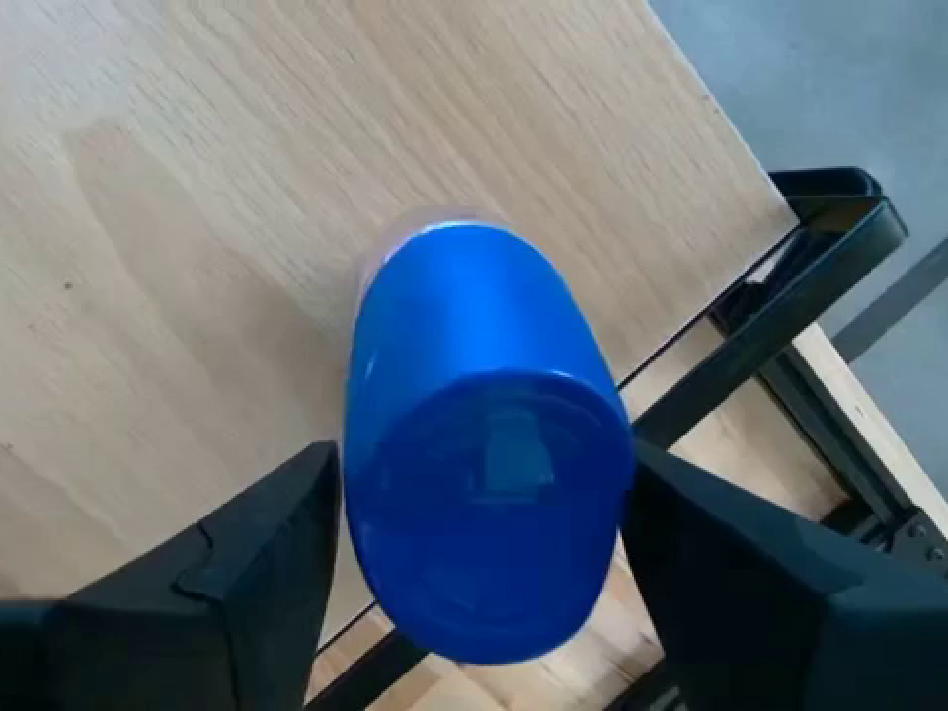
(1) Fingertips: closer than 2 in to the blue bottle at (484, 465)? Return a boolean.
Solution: true
